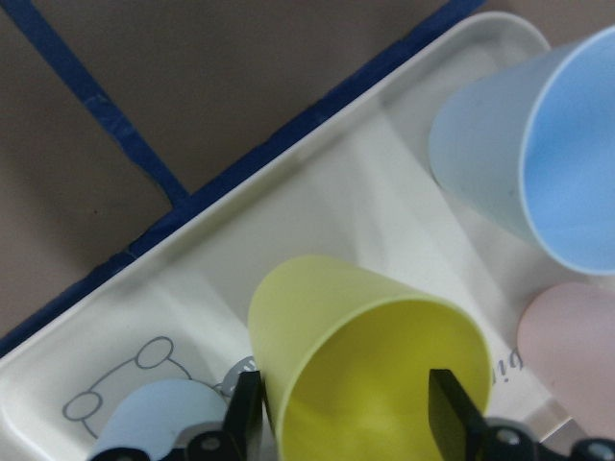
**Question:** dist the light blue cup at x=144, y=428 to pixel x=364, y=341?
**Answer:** Roughly 9.5cm.

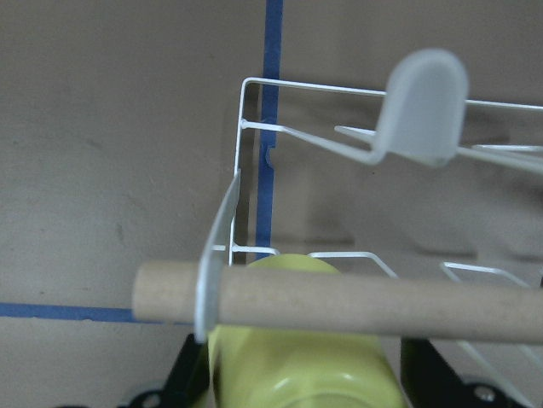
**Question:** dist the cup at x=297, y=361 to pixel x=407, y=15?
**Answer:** Roughly 21.9cm.

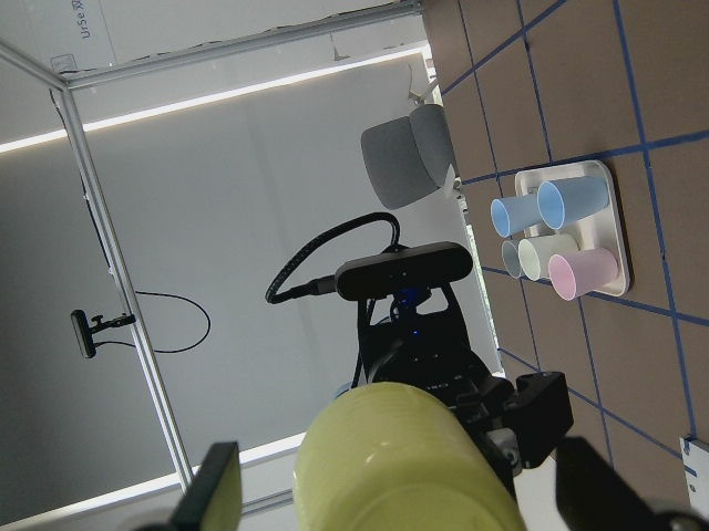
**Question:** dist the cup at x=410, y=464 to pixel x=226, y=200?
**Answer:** Roughly 215.0cm.

